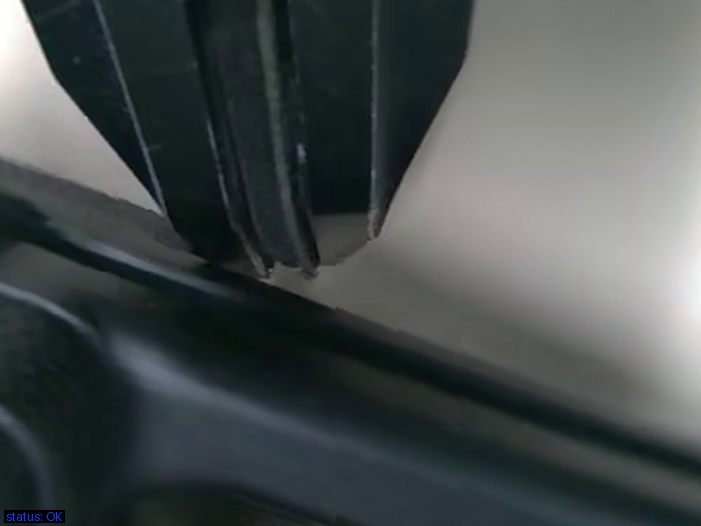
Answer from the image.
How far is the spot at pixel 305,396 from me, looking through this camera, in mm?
Roughly 62 mm
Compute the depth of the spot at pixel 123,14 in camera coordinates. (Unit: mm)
Roughly 58 mm
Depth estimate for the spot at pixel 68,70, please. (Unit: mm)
Roughly 64 mm
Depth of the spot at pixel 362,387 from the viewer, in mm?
Roughly 64 mm
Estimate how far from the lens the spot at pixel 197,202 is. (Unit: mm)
Roughly 68 mm
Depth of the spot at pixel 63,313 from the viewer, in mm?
Roughly 61 mm
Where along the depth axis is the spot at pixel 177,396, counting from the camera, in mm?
Roughly 61 mm
